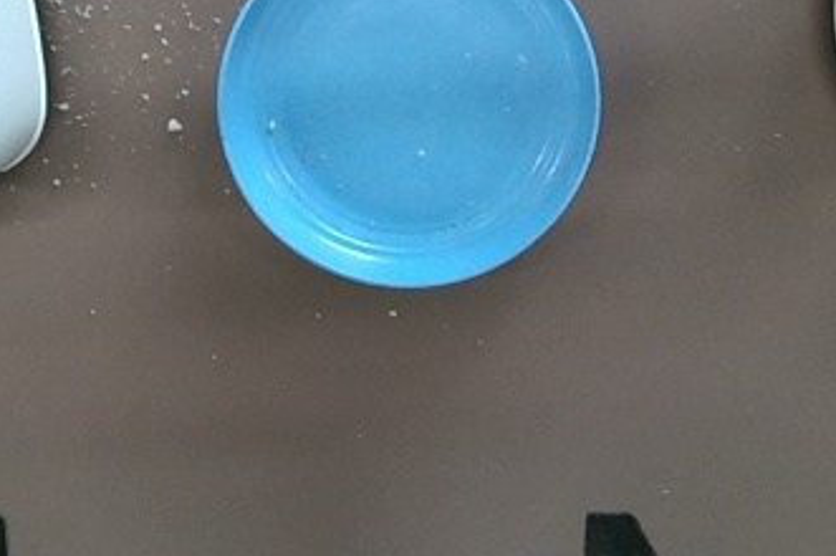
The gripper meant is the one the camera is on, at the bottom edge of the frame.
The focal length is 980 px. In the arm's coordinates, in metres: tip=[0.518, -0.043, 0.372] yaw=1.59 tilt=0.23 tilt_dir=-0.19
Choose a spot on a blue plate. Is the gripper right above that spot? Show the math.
Blue plate: at (407, 77)
Going straight down, the gripper lands at: (376, 63)
Gap right in the picture ≈ 0.017 m
Gap up in the picture ≈ -0.007 m
Picture right, in the arm's axes = (cos(yaw), sin(yaw)) = (cos(1.59), sin(1.59)) = (-0.019, 1.000)
Picture up, in the arm's axes = (-sin(yaw), cos(yaw)) = (-1.000, -0.019)
Move = gap right · picture right + gap up · picture up = 0.017 · (-0.019, 1.000) + (-0.007) · (-1.000, -0.019) = (0.007, 0.017) m
New position = tip + move = (0.518, -0.043) + (0.007, 0.017) = (0.525, -0.026) m
Length of the move = √(0.007² + 0.017²) = 0.018 m
Lined up (within 0.02 m)? 0.018 < 0.02, so yes
